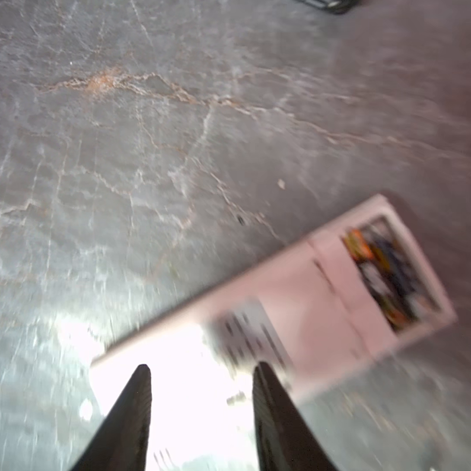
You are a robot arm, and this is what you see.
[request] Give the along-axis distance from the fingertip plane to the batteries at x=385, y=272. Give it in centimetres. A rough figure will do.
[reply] 4 cm
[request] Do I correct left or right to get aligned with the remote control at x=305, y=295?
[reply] Right
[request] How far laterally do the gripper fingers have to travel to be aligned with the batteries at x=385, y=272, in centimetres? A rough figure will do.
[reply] 8 cm to the right
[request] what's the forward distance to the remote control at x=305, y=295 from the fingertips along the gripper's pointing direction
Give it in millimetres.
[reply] 34 mm
